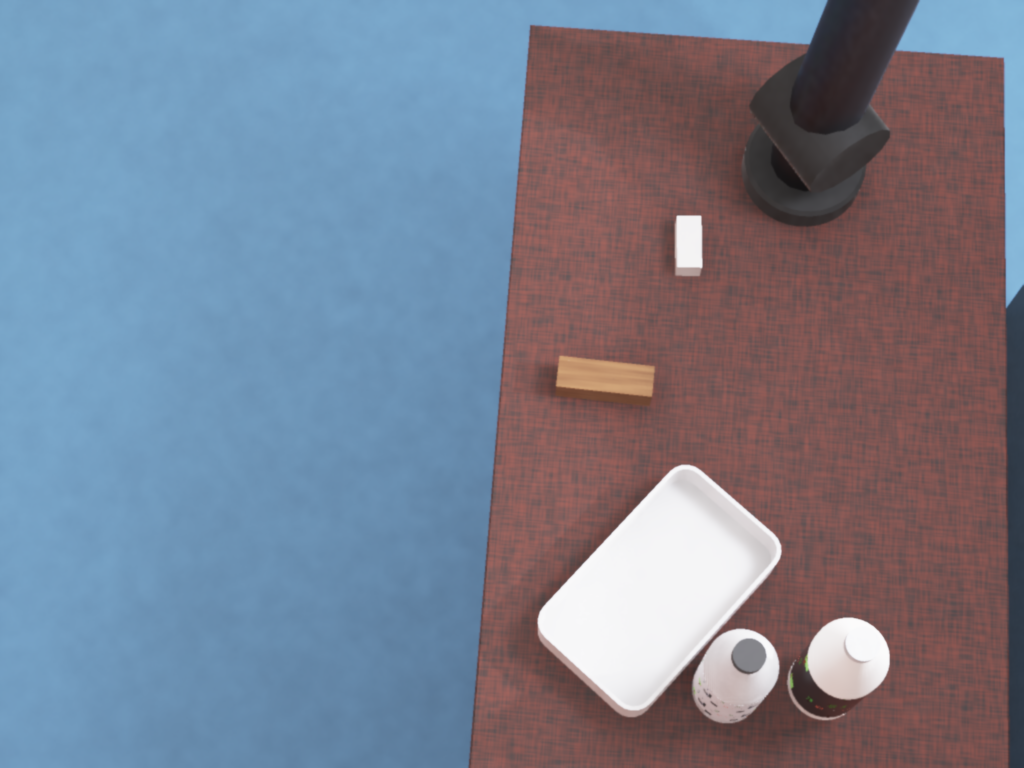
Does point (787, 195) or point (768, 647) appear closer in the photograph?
point (768, 647)

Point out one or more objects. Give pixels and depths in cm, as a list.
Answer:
- bottle [838,669]: 163.6 cm

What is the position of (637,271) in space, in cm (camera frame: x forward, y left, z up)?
(194.2, -13.1, 11.7)

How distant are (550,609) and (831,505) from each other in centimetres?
30.4

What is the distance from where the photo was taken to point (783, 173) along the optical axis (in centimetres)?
192.1

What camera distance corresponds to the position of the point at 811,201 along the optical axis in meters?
1.929

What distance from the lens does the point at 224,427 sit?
2712 millimetres

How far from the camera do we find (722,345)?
191.6cm

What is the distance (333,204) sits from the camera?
282.4cm

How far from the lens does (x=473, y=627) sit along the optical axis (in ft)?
8.595

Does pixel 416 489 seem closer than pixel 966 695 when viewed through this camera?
No

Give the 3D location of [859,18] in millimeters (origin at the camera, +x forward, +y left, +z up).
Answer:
(1622, -303, 319)

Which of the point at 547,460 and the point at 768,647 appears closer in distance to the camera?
the point at 768,647

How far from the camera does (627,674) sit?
180.5 centimetres

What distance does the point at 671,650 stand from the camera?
5.948ft

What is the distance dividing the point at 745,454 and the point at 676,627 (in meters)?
0.192

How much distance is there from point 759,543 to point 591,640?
19.4cm

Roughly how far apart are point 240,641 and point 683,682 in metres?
0.977
